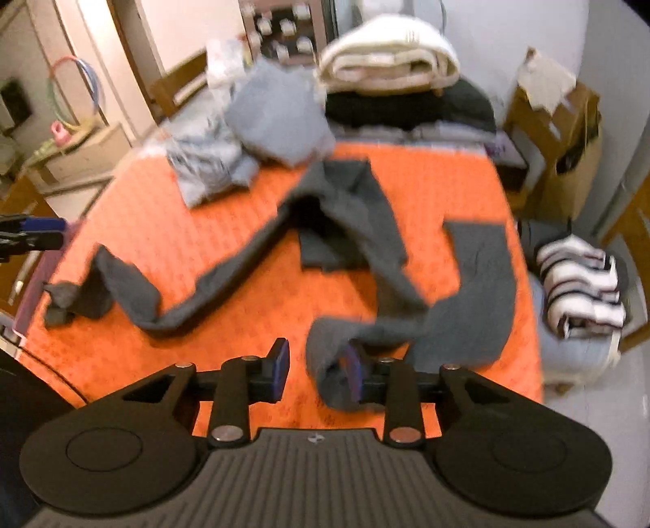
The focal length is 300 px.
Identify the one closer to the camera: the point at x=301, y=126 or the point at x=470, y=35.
The point at x=301, y=126 sits closer.
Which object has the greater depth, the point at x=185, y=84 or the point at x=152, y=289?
The point at x=185, y=84 is deeper.
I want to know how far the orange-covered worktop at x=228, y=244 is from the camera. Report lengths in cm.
Roughly 40.7cm.
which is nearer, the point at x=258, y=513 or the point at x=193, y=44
The point at x=258, y=513 is closest.
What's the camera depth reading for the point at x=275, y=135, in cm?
It's roughly 43.7cm from the lens.
